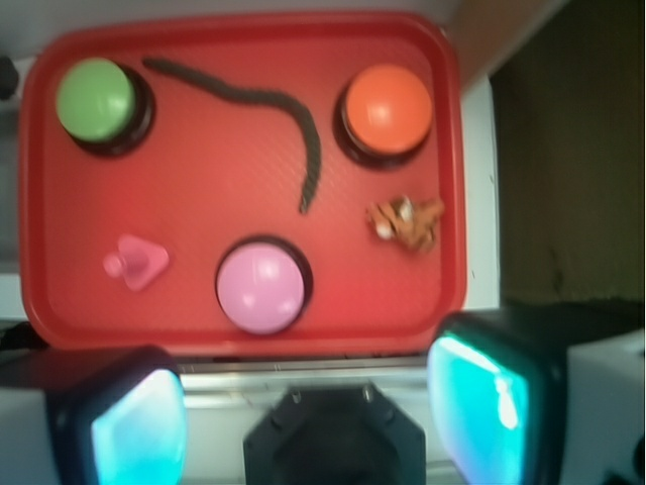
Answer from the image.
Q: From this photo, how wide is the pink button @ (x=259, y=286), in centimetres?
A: 6.8 cm wide.
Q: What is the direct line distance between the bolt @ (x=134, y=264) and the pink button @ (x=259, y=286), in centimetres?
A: ~10.8 cm
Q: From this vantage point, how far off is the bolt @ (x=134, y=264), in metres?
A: 0.272 m from the camera.
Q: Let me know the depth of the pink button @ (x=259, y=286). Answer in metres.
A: The camera is 0.261 m from the pink button @ (x=259, y=286).
